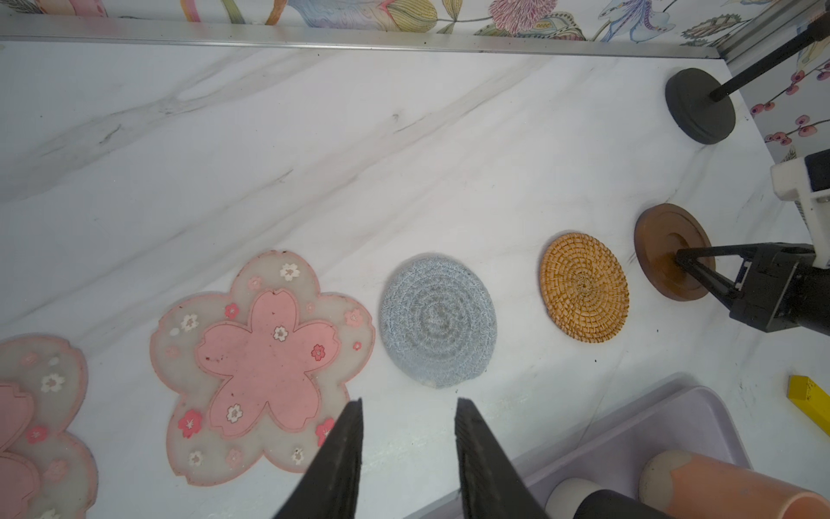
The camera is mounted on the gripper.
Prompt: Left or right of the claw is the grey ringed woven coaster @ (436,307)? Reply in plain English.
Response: In the photo, the grey ringed woven coaster @ (436,307) is found to the right of the gripper.

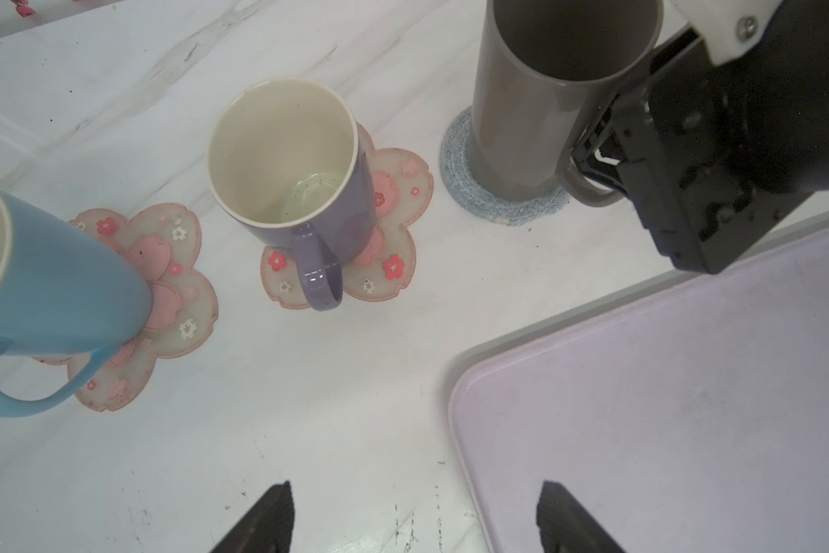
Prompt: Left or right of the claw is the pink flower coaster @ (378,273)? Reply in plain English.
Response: In the photo, the pink flower coaster @ (378,273) is found to the left of the gripper.

